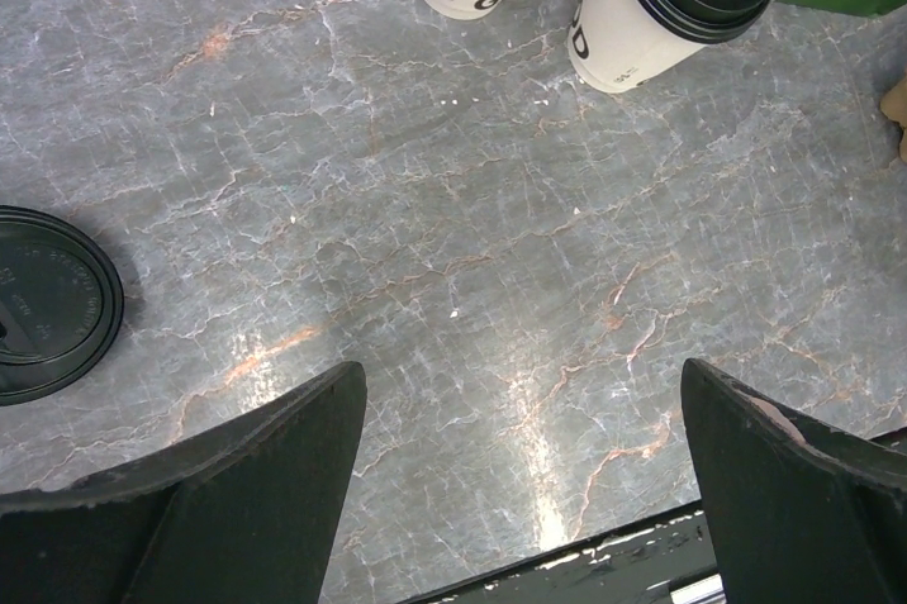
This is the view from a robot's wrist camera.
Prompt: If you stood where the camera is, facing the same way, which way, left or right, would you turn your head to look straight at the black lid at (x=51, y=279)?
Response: left

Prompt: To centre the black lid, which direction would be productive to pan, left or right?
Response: left

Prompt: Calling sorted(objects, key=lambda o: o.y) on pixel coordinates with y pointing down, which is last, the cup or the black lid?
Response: the black lid

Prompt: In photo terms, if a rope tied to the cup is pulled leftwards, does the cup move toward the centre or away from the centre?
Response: toward the centre

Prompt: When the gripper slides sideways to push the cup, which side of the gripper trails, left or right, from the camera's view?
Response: left

